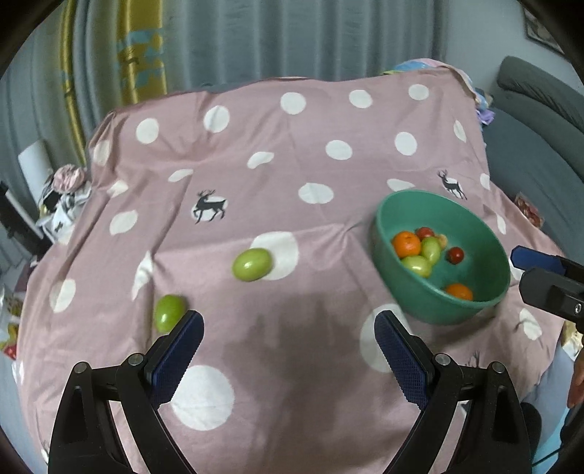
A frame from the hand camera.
<question>If I tell someone standing where the camera is to look right of the oval glossy green fruit at (x=252, y=264) to find the paler green fruit at (x=418, y=264), is that correct advice?</question>
<answer>yes</answer>
<question>If the arm picks up the paler green fruit at (x=418, y=264) and sets it down on the oval glossy green fruit at (x=252, y=264), is its sideways motion in the image rightward?</question>
<answer>no</answer>
